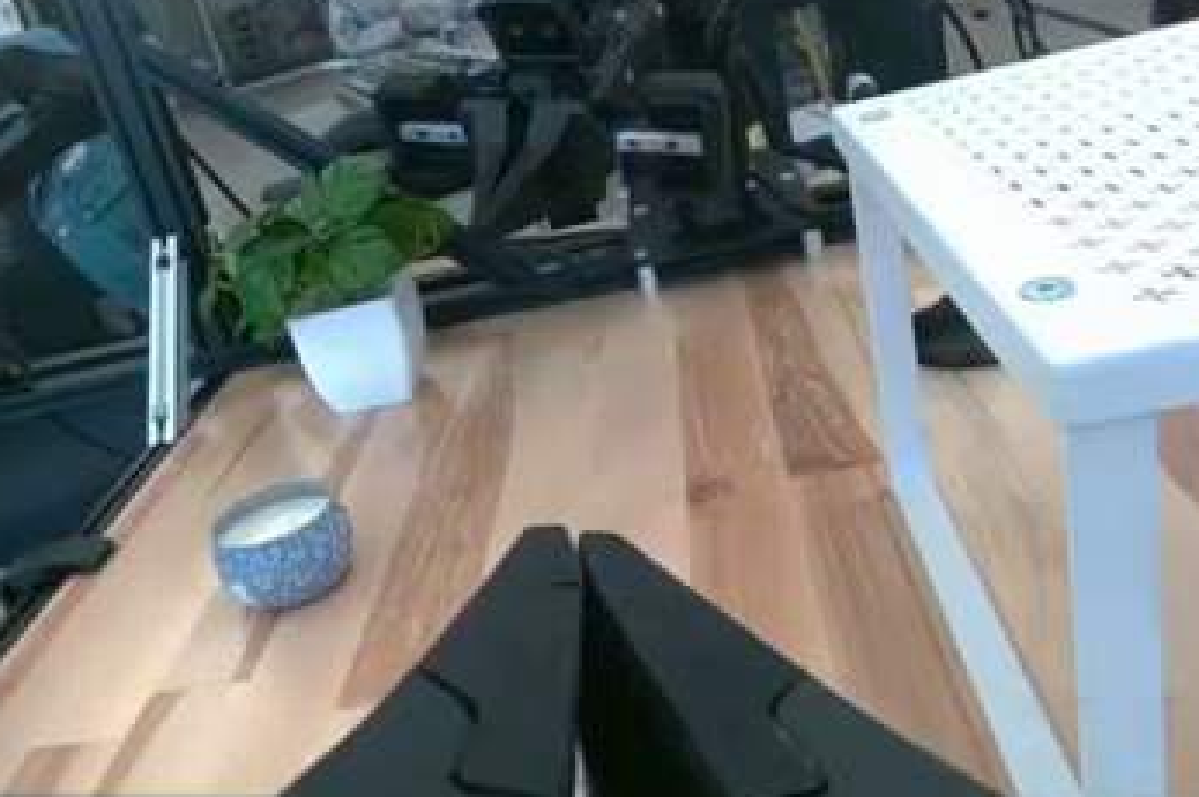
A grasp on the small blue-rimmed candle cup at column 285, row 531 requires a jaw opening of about 6 centimetres.
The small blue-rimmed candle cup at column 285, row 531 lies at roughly 48 centimetres from the camera.
